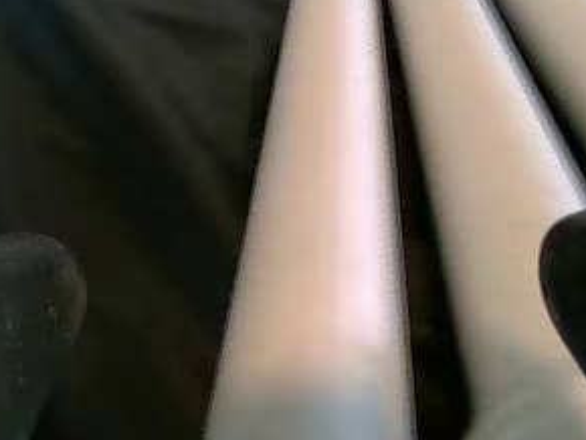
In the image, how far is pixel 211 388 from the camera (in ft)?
0.501

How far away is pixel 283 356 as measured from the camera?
0.417 ft

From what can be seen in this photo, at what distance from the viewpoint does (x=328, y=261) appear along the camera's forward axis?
0.146m

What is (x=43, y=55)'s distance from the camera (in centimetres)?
25.3

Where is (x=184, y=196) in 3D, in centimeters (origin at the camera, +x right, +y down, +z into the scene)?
(-2.7, -0.6, 20.1)

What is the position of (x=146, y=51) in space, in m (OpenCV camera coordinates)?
(-0.049, -0.057, 0.264)

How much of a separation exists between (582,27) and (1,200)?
0.542 feet

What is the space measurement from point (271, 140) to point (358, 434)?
89mm

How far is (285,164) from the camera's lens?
0.173m

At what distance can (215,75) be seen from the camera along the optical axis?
25.6 cm

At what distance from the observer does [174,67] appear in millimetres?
256

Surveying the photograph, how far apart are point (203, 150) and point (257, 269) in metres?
0.077

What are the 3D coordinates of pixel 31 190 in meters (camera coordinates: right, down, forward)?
(-0.065, -0.007, 0.195)

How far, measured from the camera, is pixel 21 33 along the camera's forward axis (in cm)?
26.4

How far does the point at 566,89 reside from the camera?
0.215 m

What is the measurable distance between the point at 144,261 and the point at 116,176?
1.37 inches
